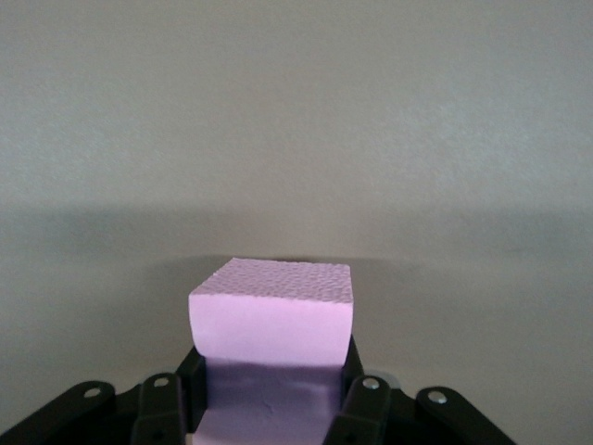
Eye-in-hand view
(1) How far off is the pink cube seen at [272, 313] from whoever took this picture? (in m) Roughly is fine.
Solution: approx. 0.12 m
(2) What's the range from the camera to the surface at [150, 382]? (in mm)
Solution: approx. 116 mm
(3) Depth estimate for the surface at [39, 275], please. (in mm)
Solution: approx. 223 mm
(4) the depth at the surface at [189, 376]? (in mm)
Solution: approx. 121 mm
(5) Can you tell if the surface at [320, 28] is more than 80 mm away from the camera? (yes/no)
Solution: yes
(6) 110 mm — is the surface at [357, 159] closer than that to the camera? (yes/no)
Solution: no
